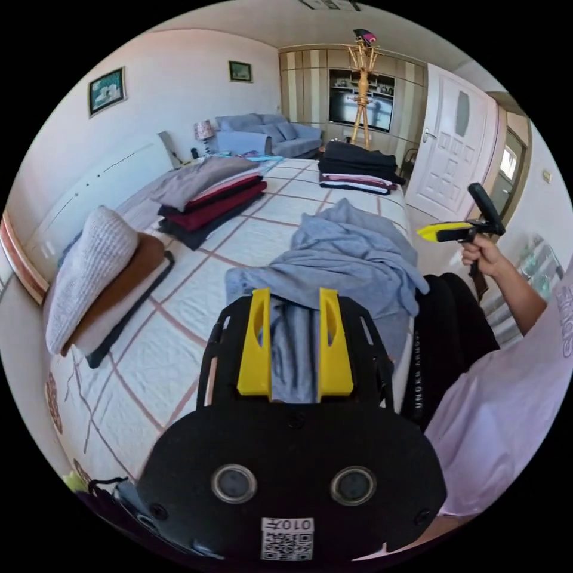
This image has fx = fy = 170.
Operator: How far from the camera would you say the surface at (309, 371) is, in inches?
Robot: 10.1 inches
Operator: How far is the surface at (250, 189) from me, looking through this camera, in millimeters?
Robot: 553 millimeters
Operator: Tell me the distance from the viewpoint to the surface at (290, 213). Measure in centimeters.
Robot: 55.8 centimeters
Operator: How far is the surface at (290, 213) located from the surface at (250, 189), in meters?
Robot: 0.182 meters
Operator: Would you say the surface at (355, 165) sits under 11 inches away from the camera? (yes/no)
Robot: no
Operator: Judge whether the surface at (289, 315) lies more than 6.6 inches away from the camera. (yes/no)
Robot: yes
